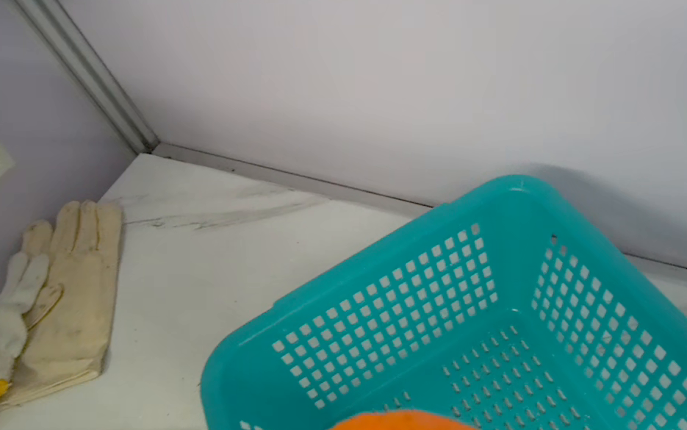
Not the pixel distance, the real one: how far is the spot at (574, 75) from the spot at (494, 240)?
A: 0.233 m
B: 0.114 m
B
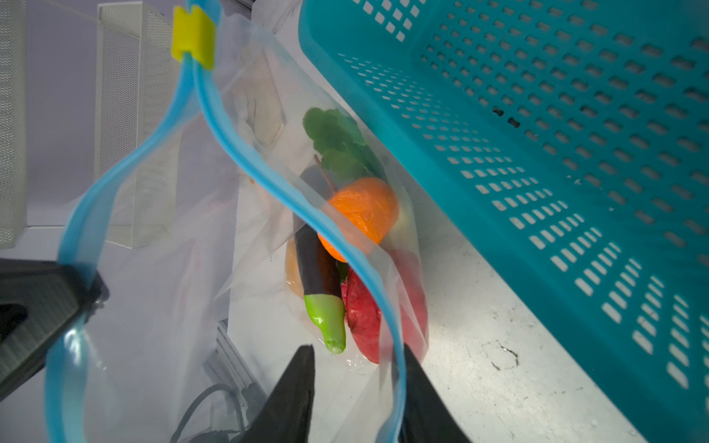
Not the pixel distance, the real one: how far is the spot at (475, 244) from the spot at (590, 149)?
A: 0.120 m
B: 0.230 m
A
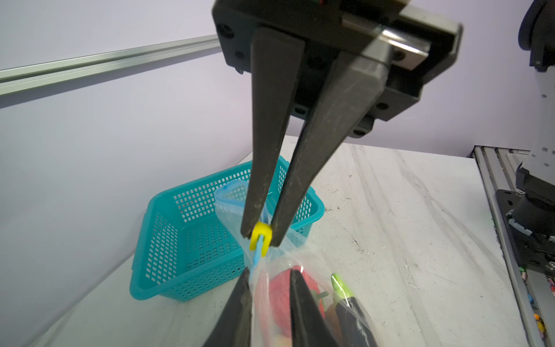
Not the pixel distance, the real one: how far is the spot at (163, 251) from the spot at (503, 18)?
A: 0.929 m
B: 1.866 m
A
